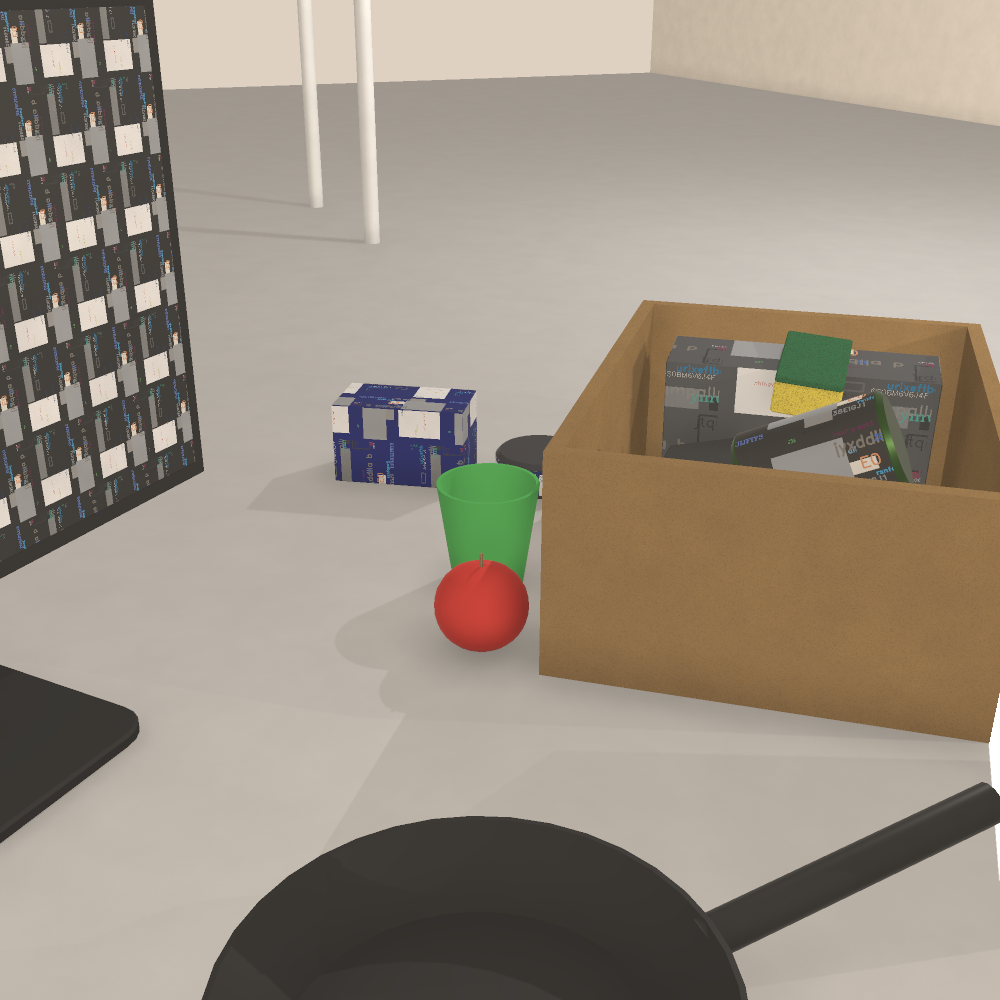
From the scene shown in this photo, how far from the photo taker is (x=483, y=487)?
0.979 meters

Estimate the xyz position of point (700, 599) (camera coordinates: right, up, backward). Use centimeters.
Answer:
(13.2, -6.6, -78.4)

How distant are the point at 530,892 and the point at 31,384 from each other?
1.408 feet

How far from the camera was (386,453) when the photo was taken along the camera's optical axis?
1137 mm

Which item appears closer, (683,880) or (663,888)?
(663,888)

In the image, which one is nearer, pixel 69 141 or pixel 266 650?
pixel 69 141

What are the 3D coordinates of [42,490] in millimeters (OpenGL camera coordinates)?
(-293, 6, -762)

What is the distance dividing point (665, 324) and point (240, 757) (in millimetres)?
583

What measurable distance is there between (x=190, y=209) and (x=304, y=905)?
2.083m

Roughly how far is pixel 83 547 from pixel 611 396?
18.57 inches

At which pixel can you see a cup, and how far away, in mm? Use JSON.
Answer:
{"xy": [488, 521], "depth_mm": 910}

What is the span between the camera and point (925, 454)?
3.244ft

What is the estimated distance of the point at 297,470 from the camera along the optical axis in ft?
3.877

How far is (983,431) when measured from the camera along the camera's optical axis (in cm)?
87.1

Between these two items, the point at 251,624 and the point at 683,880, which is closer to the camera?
the point at 683,880

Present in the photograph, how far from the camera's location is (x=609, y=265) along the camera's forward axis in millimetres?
1991

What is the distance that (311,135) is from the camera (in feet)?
7.871

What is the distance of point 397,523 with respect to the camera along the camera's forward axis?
1070mm
